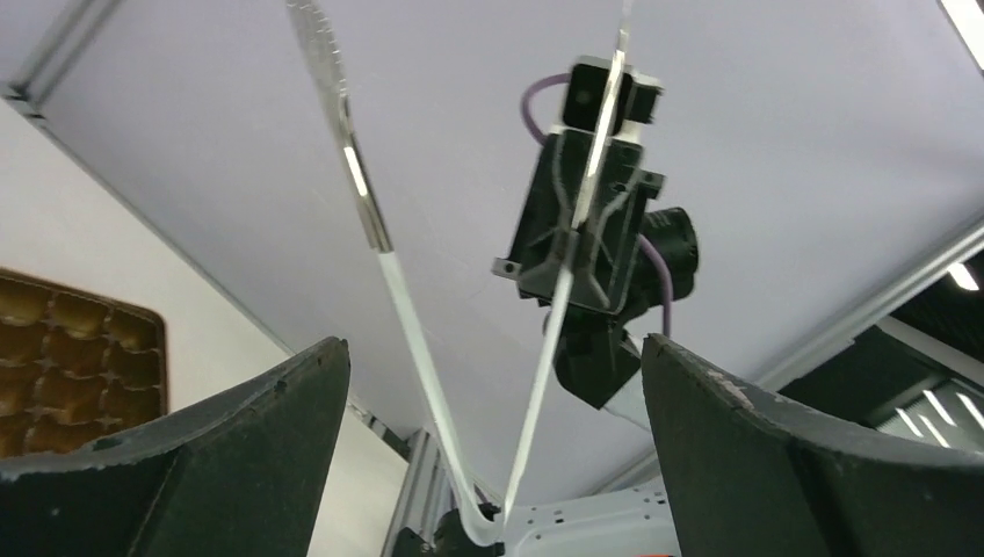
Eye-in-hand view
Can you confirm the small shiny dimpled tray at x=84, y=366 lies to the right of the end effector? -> no
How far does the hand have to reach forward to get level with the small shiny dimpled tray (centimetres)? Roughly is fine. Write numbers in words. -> thirteen centimetres
